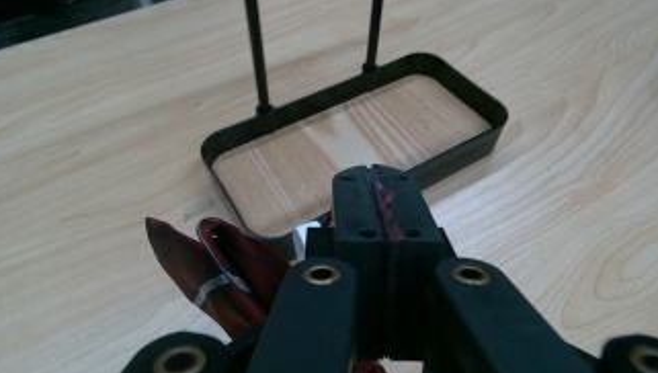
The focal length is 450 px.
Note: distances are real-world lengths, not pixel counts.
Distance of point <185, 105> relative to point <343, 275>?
318 mm
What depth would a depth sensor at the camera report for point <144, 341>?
237 mm
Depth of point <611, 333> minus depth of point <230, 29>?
-184 mm
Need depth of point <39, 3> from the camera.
1350 mm
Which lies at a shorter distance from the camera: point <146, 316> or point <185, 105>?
Point <146, 316>
